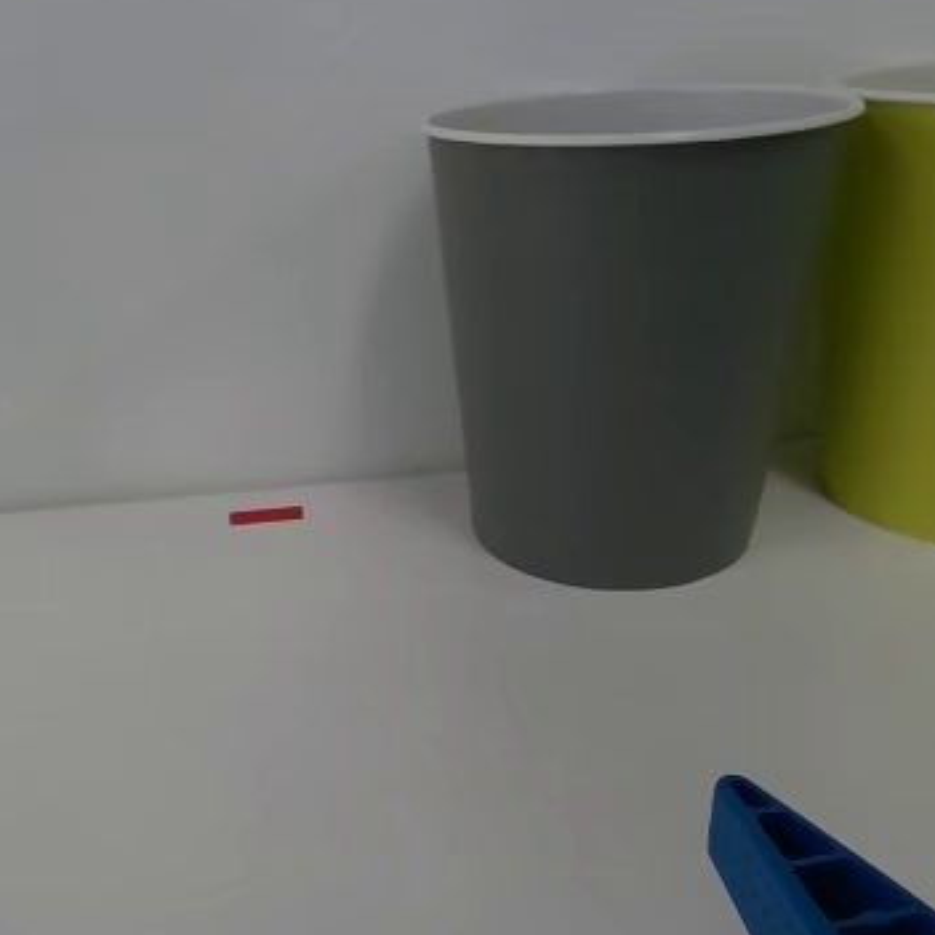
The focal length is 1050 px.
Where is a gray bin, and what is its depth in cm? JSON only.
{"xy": [629, 339], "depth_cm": 46.4}
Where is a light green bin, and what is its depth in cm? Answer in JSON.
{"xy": [912, 318], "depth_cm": 52.6}
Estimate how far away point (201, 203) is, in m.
0.605
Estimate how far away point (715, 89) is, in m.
0.575
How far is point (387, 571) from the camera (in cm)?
57.6
